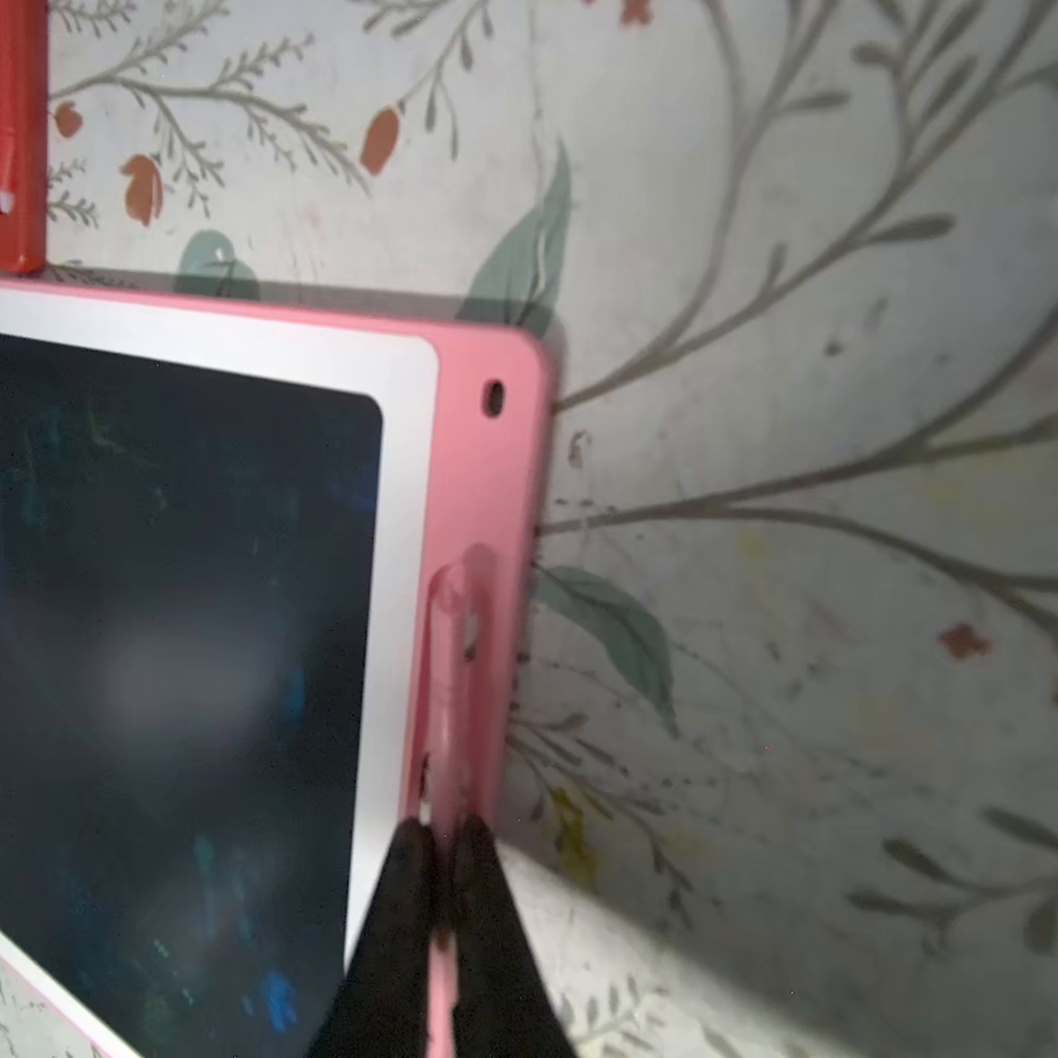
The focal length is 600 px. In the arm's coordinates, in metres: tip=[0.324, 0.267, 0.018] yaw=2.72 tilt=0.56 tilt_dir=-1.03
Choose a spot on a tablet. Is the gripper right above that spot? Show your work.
Tablet: at (119, 517)
Spot straight below the gripper: (470, 828)
Gap right in the image ≈ -0.077 m
Gap up in the image ≈ 0.044 m
Image right, in the arm's axes = (cos(yaw), sin(yaw)) = (cos(2.72), sin(2.72)) = (-0.912, 0.409)
Image up, in the arm's axes = (-sin(yaw), cos(yaw)) = (-0.409, -0.912)
Move = gap right × image right + gap up × image up = -0.077 × (-0.912, 0.409) + 0.044 × (-0.409, -0.912) = (0.052, -0.072) m
New position = tip + move = (0.324, 0.267) + (0.052, -0.072) = (0.376, 0.195) m
Distance to move = √(0.052² + (-0.072)²) = 0.089 m
Lined up (within 0.02 m)? 0.089 ≥ 0.02, so no
